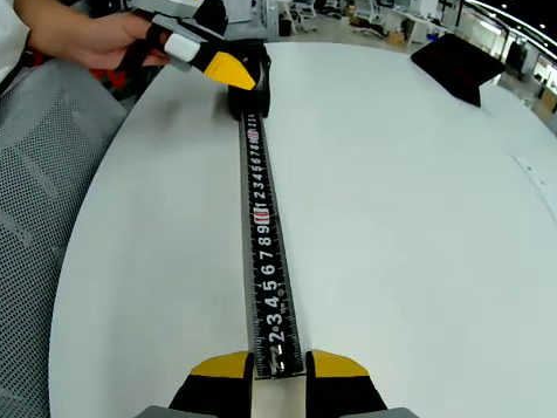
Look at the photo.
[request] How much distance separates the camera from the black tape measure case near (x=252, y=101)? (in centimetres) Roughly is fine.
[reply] 24 cm
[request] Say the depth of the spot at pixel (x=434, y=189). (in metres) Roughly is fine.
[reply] 0.20 m
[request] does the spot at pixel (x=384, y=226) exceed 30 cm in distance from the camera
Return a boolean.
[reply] False
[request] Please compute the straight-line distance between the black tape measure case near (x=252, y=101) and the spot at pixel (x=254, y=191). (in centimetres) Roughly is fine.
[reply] 12 cm
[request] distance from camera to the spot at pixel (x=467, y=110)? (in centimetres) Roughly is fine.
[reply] 32 cm
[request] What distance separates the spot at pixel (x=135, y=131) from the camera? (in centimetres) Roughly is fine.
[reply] 27 cm
